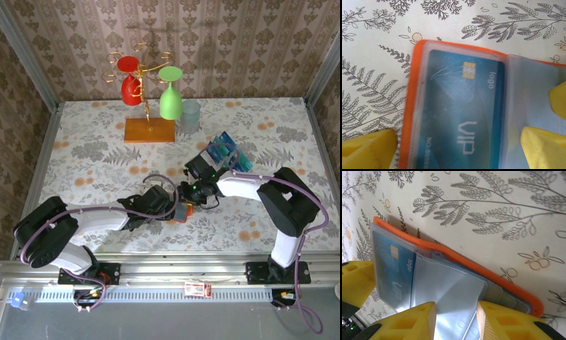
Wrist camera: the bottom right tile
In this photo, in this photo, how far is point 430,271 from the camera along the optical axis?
0.327 feet

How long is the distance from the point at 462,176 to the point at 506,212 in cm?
3.2

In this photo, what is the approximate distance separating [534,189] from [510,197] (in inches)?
0.43

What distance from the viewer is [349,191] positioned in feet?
0.528

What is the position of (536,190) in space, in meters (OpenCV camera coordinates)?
(0.036, -0.029, 0.060)

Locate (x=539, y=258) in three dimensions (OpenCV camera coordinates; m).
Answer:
(0.042, 0.002, 0.068)

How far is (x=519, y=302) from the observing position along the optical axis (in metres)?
0.078

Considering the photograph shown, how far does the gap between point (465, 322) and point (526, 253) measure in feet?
0.209

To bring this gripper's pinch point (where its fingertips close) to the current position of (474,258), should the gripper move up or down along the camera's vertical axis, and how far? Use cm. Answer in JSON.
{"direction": "up", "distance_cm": 3.4}

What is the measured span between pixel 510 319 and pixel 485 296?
0.067 ft

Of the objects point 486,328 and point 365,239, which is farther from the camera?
point 365,239

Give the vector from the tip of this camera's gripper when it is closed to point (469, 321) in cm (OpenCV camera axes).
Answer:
(0.9, 1.1, 0.3)

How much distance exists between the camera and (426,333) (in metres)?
0.066

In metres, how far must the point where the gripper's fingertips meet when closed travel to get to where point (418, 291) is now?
0.038

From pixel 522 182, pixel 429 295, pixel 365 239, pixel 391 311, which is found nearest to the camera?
pixel 522 182

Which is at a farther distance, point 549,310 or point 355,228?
point 355,228

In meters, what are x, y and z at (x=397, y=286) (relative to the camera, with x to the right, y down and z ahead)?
(-0.054, 0.029, 0.128)

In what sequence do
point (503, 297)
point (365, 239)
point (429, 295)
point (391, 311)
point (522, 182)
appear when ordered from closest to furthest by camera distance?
point (522, 182), point (503, 297), point (429, 295), point (365, 239), point (391, 311)

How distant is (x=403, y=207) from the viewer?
11.4cm

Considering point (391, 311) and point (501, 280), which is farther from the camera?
point (391, 311)

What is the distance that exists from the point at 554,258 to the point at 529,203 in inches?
1.11

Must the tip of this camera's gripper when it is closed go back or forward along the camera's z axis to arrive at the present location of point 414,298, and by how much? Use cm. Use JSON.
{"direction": "forward", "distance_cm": 2.6}

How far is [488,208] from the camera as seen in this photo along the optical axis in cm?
7.5

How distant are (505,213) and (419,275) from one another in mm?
75

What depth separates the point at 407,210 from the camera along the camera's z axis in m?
0.112

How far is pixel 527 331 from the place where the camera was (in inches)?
2.26

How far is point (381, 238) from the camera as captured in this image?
11.4cm
